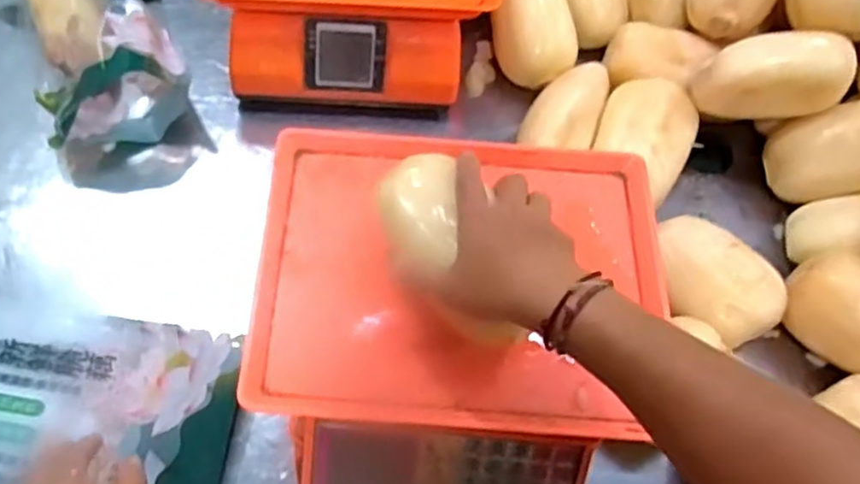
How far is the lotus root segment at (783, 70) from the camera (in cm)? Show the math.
Edges: (687, 87), (856, 67)
Physical span ~ 15.7 cm
Span in the image = sqrt((856 - 687)**2 + (87 - 67)**2) = 170 px
Focal length ~ 670 px
Depth = focal length * physical span / span in the image = 670 * 15.7 / 170 = 61.9 cm
